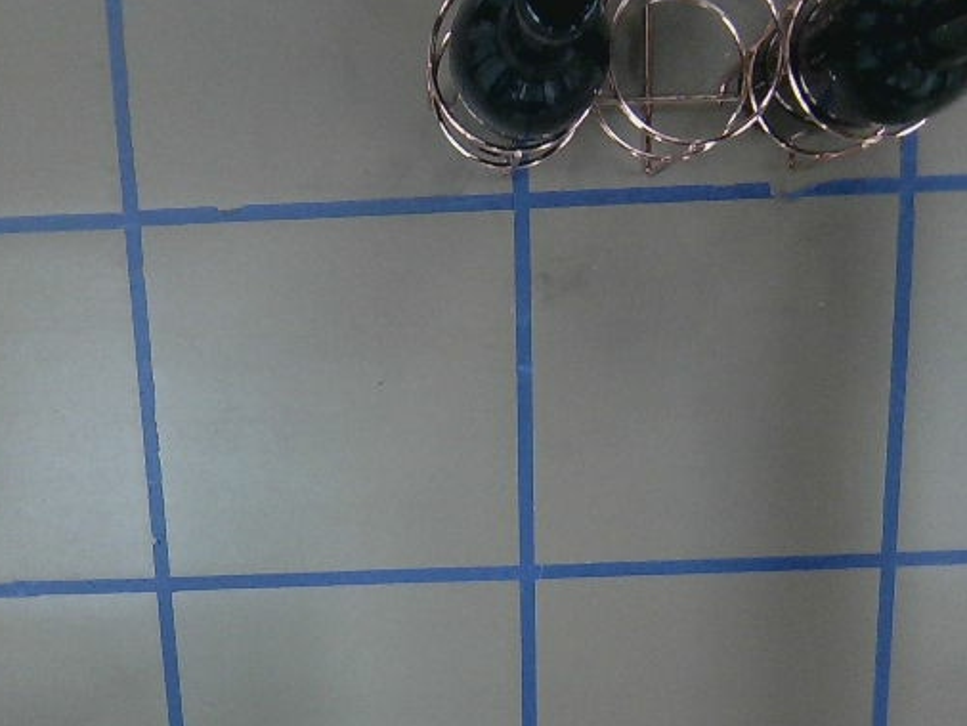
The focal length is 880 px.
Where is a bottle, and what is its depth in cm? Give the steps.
Location: (501, 31)
Edge pixels: (451, 71), (604, 71)
Size in the image = 604 - 451 = 153 px
Physical size ≈ 6.7 cm
Distance from the camera = focal length * physical size / size in the image = 880 * 6.7 / 153 = 38.5 cm
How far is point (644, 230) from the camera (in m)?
0.548
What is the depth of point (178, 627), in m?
0.599
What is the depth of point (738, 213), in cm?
54.5
